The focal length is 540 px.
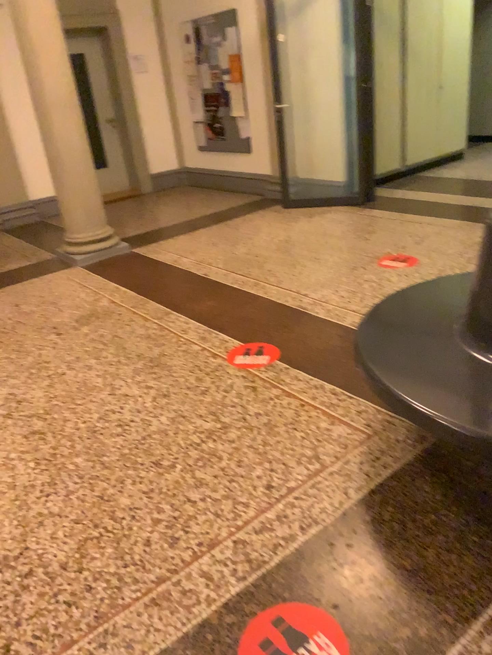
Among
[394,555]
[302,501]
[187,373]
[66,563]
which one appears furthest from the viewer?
[187,373]

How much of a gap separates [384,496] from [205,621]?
2.47 ft

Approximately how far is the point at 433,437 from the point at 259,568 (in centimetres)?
84

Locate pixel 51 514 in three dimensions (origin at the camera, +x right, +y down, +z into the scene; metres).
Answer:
(-0.72, 0.72, 2.03)

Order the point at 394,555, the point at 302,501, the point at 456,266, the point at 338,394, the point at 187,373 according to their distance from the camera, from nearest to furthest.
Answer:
the point at 394,555
the point at 302,501
the point at 338,394
the point at 187,373
the point at 456,266

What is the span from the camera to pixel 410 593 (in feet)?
5.14

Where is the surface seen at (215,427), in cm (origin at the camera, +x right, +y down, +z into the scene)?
(-13, 48, 244)

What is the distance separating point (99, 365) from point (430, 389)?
197cm

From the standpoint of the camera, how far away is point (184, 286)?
13.7 ft

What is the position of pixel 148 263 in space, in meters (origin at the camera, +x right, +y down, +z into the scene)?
(-0.85, -0.50, 4.81)

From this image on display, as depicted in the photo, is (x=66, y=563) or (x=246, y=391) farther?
(x=246, y=391)

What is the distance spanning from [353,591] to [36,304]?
332 cm

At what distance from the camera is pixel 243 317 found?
3496mm

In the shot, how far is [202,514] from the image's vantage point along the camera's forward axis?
76.6 inches

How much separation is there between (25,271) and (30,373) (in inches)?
84.1

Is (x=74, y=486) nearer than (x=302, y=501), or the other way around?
(x=302, y=501)

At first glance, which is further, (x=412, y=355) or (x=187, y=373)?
(x=187, y=373)

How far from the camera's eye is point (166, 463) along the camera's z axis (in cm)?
223

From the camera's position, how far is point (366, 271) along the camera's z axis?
13.2 feet

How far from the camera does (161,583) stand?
170 centimetres

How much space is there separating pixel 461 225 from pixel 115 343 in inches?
127

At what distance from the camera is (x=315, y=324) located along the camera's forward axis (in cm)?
327

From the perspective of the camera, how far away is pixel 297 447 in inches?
88.2
